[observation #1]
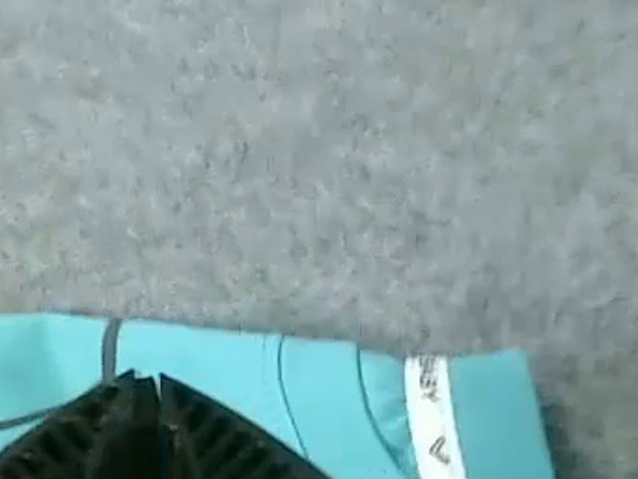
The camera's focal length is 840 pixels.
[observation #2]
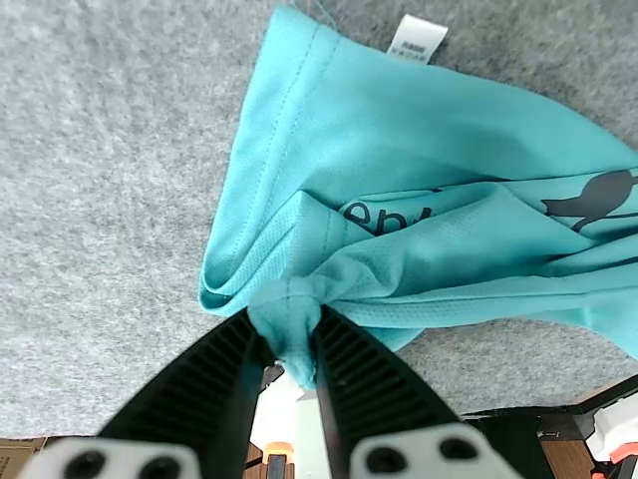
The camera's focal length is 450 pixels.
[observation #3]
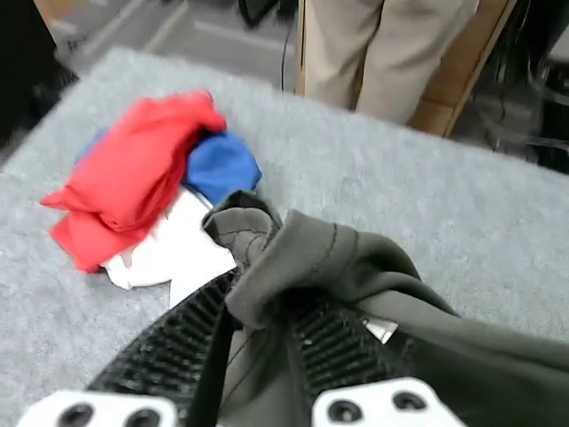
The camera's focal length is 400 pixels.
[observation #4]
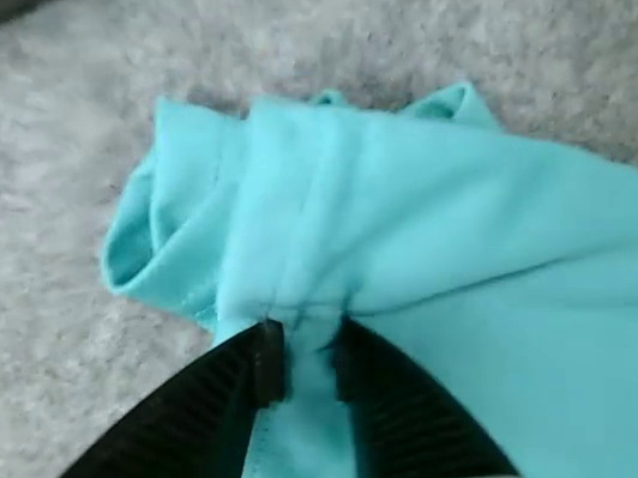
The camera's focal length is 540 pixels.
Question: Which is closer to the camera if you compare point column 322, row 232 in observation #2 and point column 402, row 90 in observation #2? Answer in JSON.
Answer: {"estimate": "point column 402, row 90 in observation #2"}

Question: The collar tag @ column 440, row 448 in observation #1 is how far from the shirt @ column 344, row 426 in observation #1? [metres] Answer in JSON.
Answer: {"estimate_m": 0.024}

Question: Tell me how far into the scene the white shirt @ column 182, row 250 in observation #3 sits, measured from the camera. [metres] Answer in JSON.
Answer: {"estimate_m": 0.443}

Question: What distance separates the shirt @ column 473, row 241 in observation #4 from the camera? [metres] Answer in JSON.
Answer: {"estimate_m": 0.110}

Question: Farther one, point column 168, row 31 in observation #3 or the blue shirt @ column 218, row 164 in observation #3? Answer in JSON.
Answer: {"estimate": "point column 168, row 31 in observation #3"}

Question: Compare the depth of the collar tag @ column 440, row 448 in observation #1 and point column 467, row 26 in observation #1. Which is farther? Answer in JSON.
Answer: {"estimate": "point column 467, row 26 in observation #1"}

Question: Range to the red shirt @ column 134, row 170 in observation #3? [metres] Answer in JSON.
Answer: {"estimate_m": 0.442}

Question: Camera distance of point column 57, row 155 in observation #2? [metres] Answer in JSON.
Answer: {"estimate_m": 0.162}

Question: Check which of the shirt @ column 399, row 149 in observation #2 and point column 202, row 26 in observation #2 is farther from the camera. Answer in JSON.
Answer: {"estimate": "shirt @ column 399, row 149 in observation #2"}

